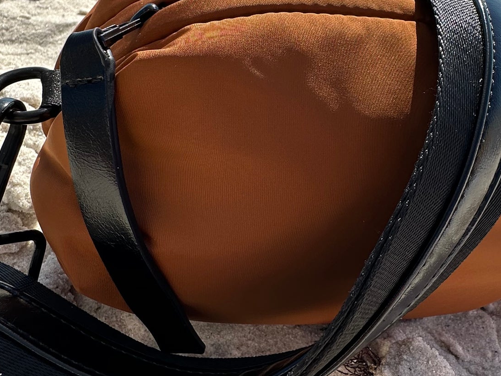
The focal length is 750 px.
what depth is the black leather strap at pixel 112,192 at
24.8 cm
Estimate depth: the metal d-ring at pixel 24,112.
26.3 cm
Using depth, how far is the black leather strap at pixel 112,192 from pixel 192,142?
3.2 cm
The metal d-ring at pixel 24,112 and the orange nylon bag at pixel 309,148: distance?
10.3 cm
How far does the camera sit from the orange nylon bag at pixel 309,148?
24.8 cm
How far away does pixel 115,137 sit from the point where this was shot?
24.8 cm
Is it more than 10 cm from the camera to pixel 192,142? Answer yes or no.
yes
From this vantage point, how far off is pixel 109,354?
26.7 cm
